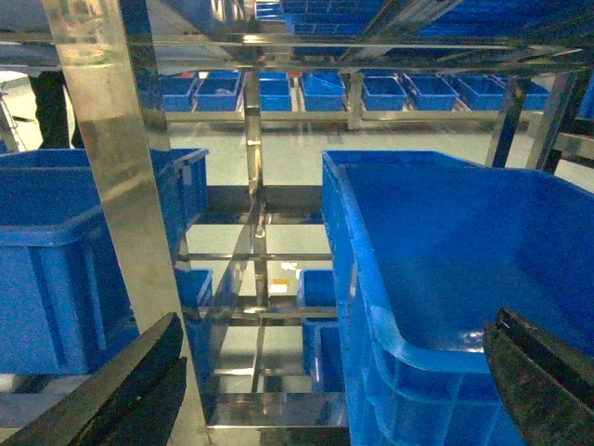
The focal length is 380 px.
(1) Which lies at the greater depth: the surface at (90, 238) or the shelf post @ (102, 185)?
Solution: The surface at (90, 238)
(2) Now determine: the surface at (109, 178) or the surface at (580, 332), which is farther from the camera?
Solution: The surface at (580, 332)
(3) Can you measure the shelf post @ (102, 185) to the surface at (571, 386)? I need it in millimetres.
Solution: 241mm
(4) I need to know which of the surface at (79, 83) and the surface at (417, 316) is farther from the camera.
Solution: The surface at (417, 316)
